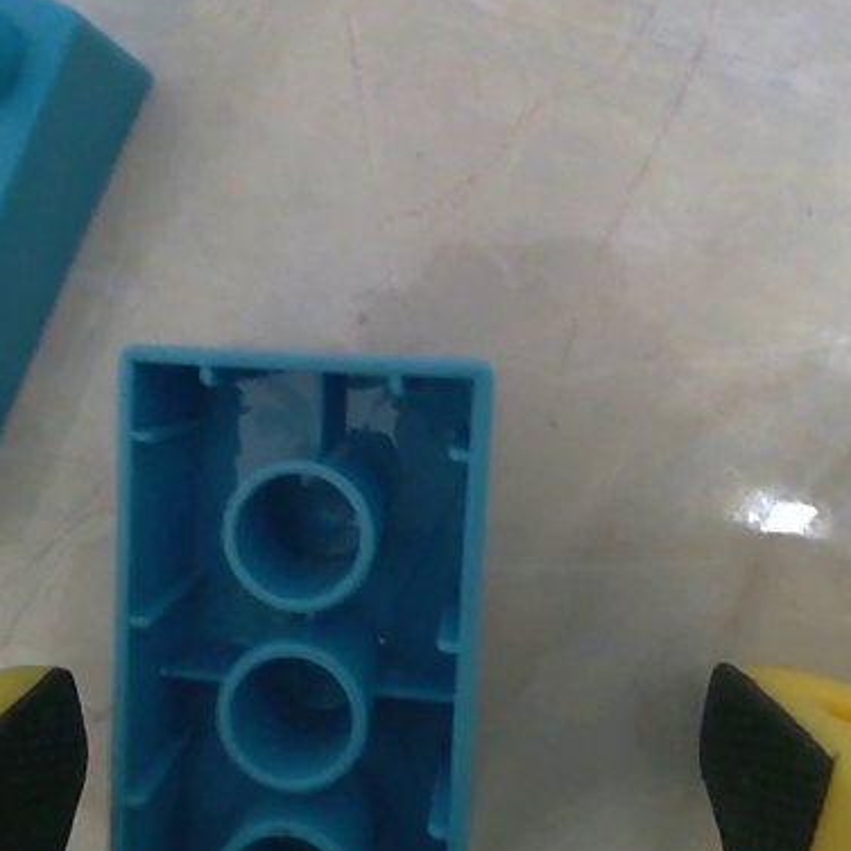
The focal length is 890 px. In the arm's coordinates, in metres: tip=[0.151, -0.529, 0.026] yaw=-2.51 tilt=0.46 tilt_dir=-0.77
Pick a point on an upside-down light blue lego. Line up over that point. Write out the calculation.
Upside-down light blue lego: at (290, 648)
Spot straight below the gripper: (392, 714)
Offset right in the picture ≈ -0.009 m
Offset up in the picture ≈ 0.010 m
Picture right, in the arm's axes = (cos(yaw), sin(yaw)) = (cos(-2.51), sin(-2.51)) = (-0.807, -0.590)
Picture up, in the arm's axes = (-sin(yaw), cos(yaw)) = (0.590, -0.807)
Move = offset right · picture right + offset up · picture up = -0.009 · (-0.807, -0.590) + 0.010 · (0.590, -0.807) = (0.013, -0.003) m
Target = tip + move = (0.151, -0.529) + (0.013, -0.003) = (0.164, -0.532) m
Distance to move = √(0.013² + (-0.003)²) = 0.013 m
Already lined up (within 0.02 m)? 0.013 < 0.02, so yes
